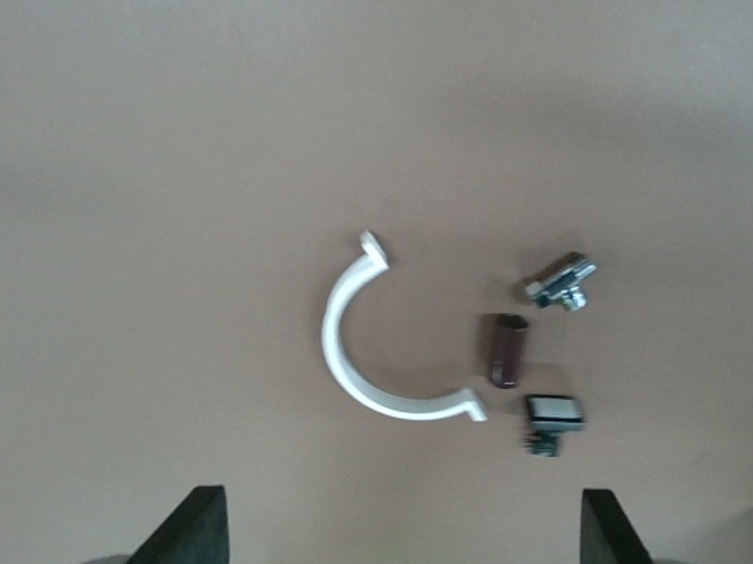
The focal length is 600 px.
Is the brown cylinder at column 510, row 326 left or right of the gripper, and by how much (centimetres)? 6.8 to the right
Determine the vertical component, in the gripper camera image, of the brown cylinder at column 510, row 326's offset from the gripper's pointing line. I need it in centimetres. 0.5 up
distance from camera to the brown cylinder at column 510, row 326 (centimetres)? 51.4
